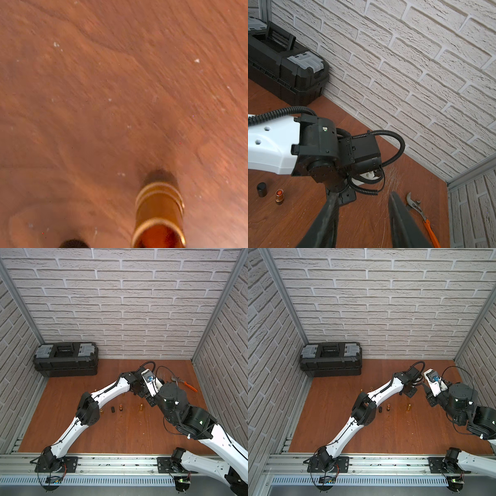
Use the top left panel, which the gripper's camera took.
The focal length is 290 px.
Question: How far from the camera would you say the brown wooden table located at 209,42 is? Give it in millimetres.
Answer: The distance between the lens and the brown wooden table located at 209,42 is 143 millimetres.

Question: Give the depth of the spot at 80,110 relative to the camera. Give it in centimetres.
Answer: The depth of the spot at 80,110 is 15.5 centimetres.

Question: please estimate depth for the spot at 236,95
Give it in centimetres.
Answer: The spot at 236,95 sits 14.3 centimetres from the camera.

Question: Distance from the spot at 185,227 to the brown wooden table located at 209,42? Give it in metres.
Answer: distance from the brown wooden table located at 209,42 to the spot at 185,227 is roughly 0.092 metres

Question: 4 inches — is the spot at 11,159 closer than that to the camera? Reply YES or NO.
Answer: NO

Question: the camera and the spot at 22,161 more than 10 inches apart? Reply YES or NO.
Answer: NO

